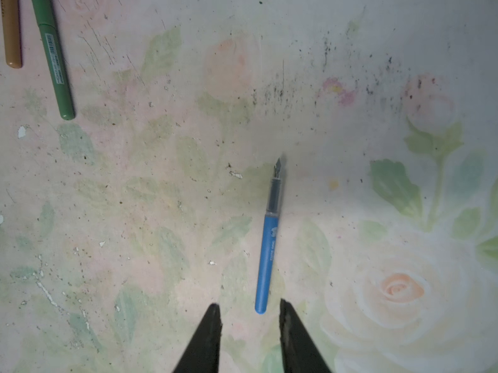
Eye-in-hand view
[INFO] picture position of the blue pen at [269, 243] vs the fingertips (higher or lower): Higher
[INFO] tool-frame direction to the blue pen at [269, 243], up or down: Down
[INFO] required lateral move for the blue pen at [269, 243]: Right
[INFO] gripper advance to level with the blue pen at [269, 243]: 81 millimetres
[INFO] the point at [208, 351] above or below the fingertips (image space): Below
